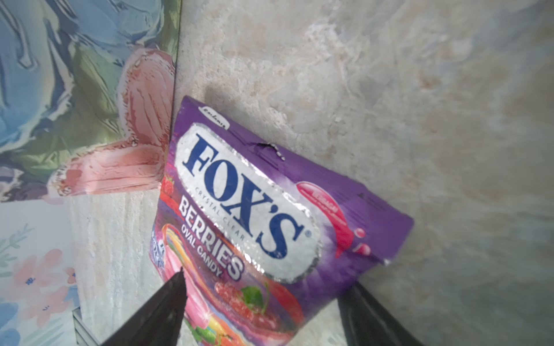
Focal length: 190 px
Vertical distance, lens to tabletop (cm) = 10
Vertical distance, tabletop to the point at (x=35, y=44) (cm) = 8
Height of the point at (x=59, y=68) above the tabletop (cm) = 7
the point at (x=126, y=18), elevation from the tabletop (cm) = 4
